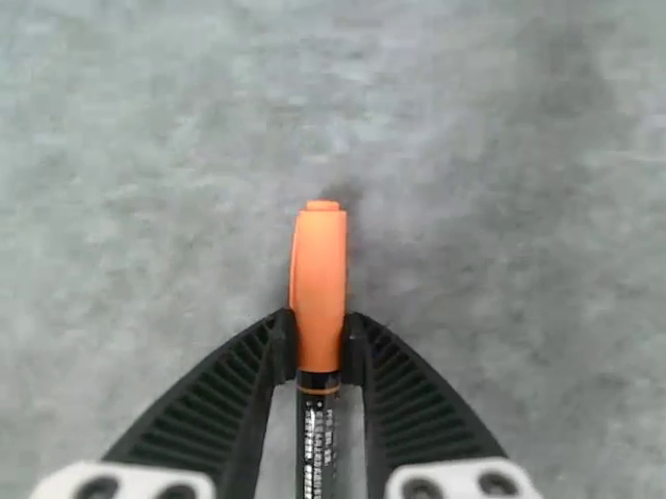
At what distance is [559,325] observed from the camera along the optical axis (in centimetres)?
12.8

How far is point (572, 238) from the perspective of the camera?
5.00 inches

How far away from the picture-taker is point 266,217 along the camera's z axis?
0.121 metres

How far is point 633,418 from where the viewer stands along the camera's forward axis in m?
0.131

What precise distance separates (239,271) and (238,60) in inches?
2.10

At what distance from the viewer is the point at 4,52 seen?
114mm

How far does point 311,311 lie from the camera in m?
0.115

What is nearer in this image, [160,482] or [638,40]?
[160,482]

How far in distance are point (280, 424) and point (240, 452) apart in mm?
39

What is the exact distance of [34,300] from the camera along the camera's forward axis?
0.385 feet

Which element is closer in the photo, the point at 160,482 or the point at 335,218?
the point at 160,482

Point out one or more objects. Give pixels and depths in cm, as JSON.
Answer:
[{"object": "marker", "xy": [318, 281], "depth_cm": 11.5}]

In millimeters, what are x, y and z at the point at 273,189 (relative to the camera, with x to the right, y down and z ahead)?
(-18, -16, 120)

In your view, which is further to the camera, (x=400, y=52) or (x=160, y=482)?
(x=400, y=52)

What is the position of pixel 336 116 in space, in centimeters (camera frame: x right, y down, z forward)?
(-0.2, -3.4, 12.1)

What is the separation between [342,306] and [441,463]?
0.157 feet

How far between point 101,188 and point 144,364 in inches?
1.79

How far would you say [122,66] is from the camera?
0.116 meters
